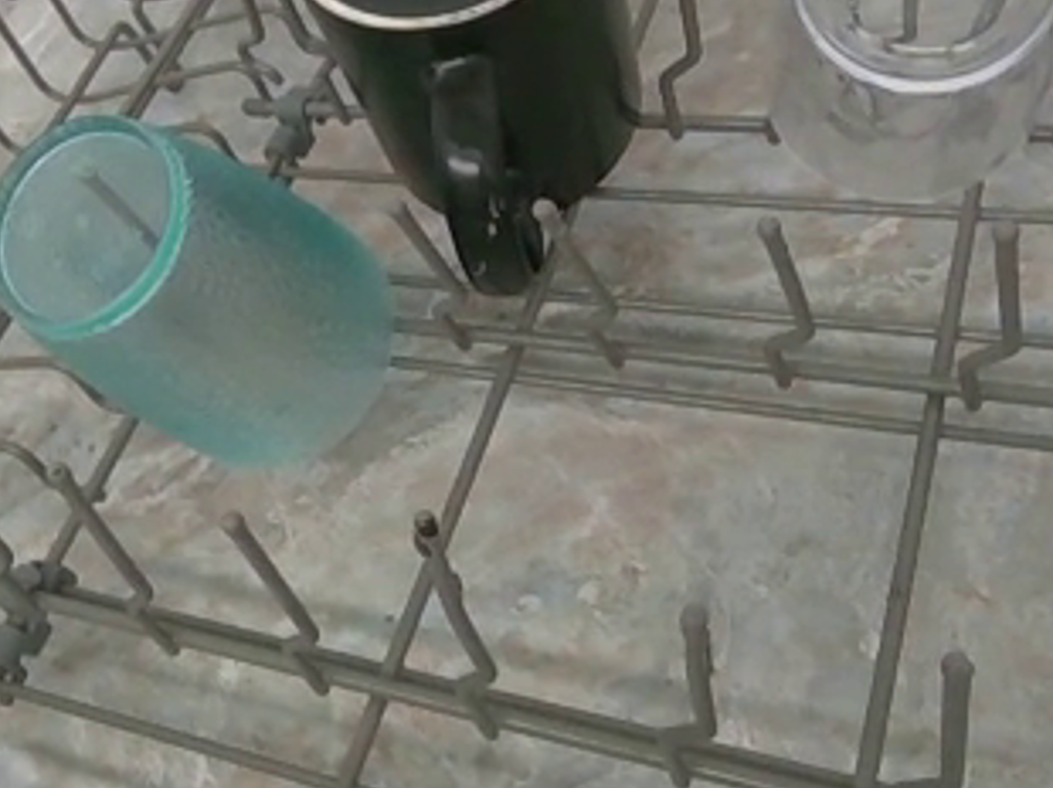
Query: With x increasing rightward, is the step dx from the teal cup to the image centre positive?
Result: yes
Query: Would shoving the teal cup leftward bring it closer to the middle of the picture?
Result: no
